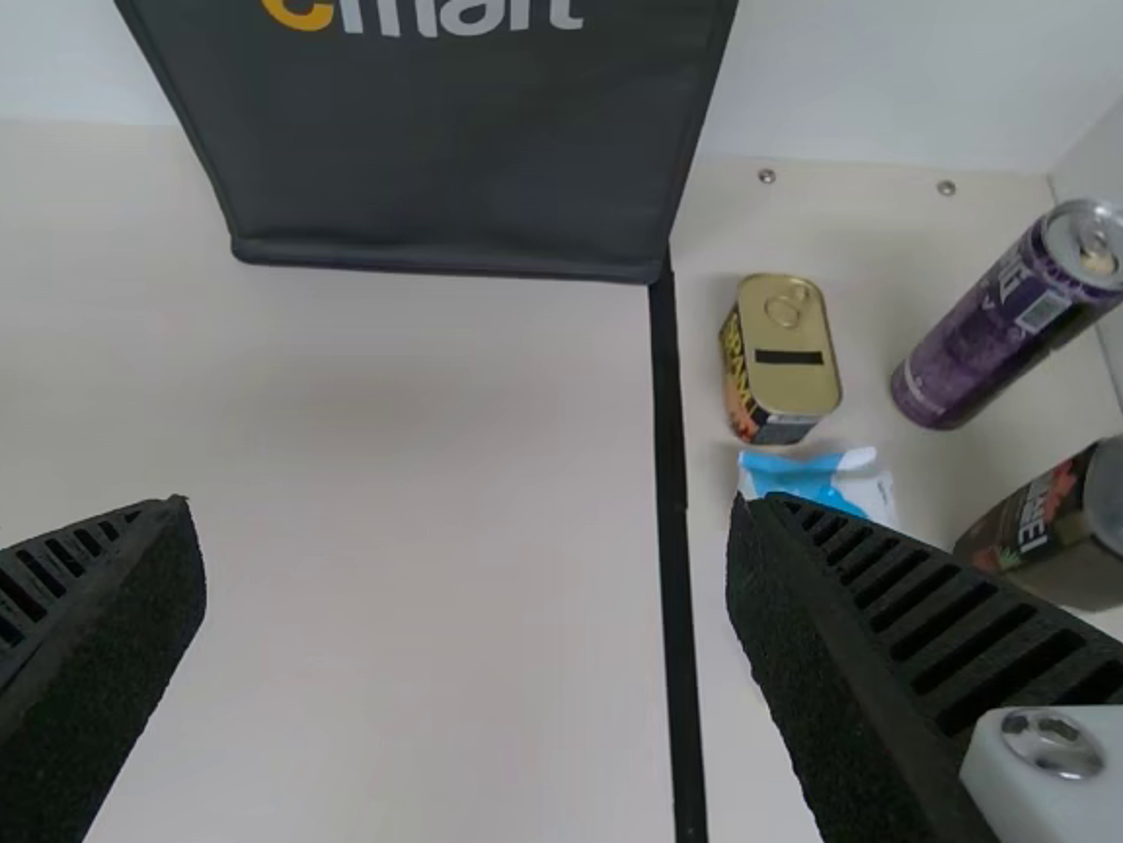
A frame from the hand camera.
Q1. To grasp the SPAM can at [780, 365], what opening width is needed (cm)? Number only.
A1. 6.5

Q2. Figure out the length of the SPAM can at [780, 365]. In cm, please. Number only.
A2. 10.9

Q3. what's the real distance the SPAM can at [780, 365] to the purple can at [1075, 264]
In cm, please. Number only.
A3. 15.1

